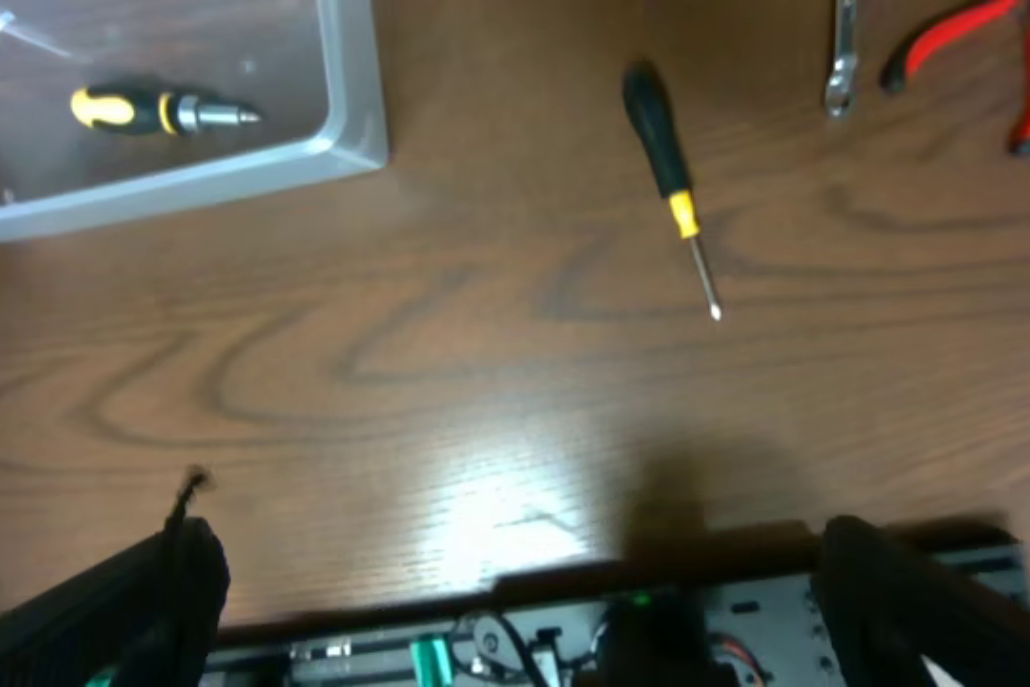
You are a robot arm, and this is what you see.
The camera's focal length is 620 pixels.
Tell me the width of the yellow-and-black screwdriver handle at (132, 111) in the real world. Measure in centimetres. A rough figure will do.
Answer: Maybe 3 centimetres.
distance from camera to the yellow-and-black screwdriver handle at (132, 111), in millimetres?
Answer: Somewhere near 379 millimetres.
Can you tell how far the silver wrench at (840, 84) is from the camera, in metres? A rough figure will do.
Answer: The depth is 0.34 metres.
